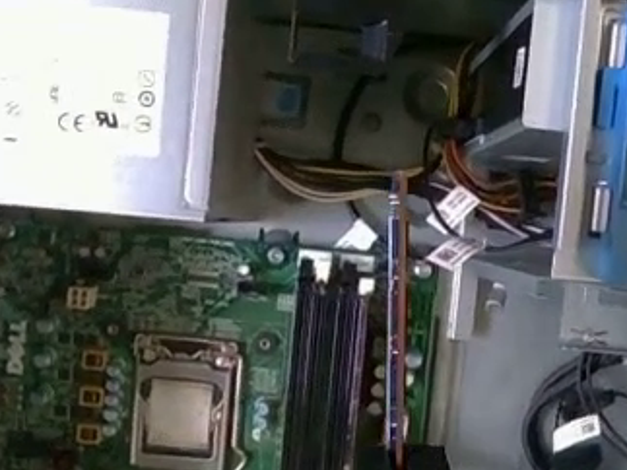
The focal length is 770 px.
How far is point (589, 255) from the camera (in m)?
0.232
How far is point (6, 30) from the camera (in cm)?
22.7
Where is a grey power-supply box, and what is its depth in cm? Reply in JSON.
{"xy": [8, 82], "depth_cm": 22.8}
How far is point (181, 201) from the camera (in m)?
0.231
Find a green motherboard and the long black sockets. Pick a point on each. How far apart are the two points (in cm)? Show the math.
Green motherboard: at (47, 356), depth ≈ 37.0 cm
Long black sockets: at (334, 373), depth ≈ 37.1 cm
Gap across the image ≈ 13.9 cm
Depth gap = 37.1 − 37.0 = 0.1 cm
Straight-line distance = √(gap across the image² + depth gap²) = √(13.9² + 0.1²) = 13.9 cm
